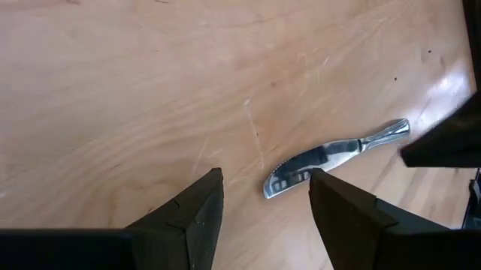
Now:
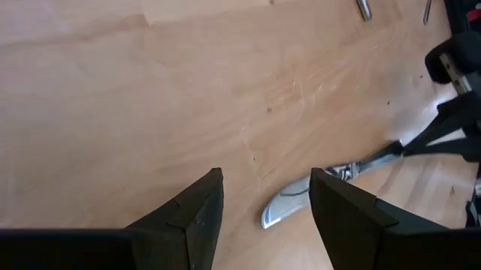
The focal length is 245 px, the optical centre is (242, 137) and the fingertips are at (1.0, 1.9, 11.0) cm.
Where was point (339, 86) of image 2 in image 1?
[345, 60]
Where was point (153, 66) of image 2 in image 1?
[149, 33]
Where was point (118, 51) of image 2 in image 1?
[110, 15]
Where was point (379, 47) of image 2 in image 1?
[388, 19]
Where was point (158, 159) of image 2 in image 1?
[158, 133]
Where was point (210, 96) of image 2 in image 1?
[211, 68]
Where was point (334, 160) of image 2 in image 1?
[337, 136]
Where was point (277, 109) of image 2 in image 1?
[281, 83]
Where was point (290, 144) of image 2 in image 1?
[294, 120]
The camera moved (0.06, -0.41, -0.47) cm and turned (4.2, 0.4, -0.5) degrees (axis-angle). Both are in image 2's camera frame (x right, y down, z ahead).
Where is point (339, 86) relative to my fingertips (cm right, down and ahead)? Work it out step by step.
Match in image 1: (345, 60)
Lens distortion: small
Without the rotation = (345, 60) rotated by (-4.2, -0.4, 0.5) degrees = (342, 80)
Parallax in y = 80 - 86 = -6 px, too small to triangulate
Depth by eye ~ 20.7 cm
Right of the camera = (x - centre x) * depth / focal length = (339 - 242) * 20.7 / 245 = 8.2 cm
Down from the camera = (y - centre y) * depth / focal length = (86 - 137) * 20.7 / 245 = -4.3 cm
From the fingertips = (right, down, depth) - fingertips = (8.2, -4.3, 20.7) - (1.0, 1.9, 11.0) = (7.2, -6.2, 9.7) cm
Between the fingers? no
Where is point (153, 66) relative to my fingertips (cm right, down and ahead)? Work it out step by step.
Match in image 1: (149, 33)
Lens distortion: small
Without the rotation = (149, 33) rotated by (-4.2, -0.4, 0.5) degrees = (150, 53)
Parallax in y = 53 - 66 = -13 px
Pixels from centre = 53 - 137 = -84 px
Depth = (focal length * move down - pixels from centre * move ahead) / parallax = (245 * (-0.41) - (-84) * (-0.47)) / (-13) = (-100.45 - 39.48) / (-13) = -139.93 / (-13) = 10.8 cm
Right of the camera = (x - centre x) * depth / focal length = (153 - 242) * 10.8 / 245 = -3.9 cm
Down from the camera = (y - centre y) * depth / focal length = (66 - 137) * 10.8 / 245 = -3.1 cm
From the fingertips = (right, down, depth) - fingertips = (-3.9, -3.1, 10.8) - (1.0, 1.9, 11.0) = (-4.9, -5.0, -0.2) cm
Between the fingers? no
